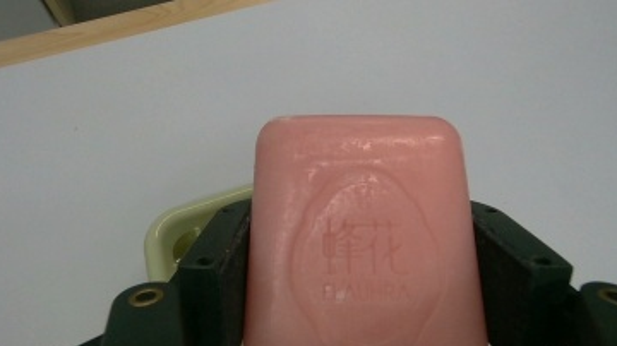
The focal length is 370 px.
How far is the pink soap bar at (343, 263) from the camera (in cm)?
8.1
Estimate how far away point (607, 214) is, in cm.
22.6
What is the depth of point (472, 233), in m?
0.08
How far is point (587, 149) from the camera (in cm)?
25.2
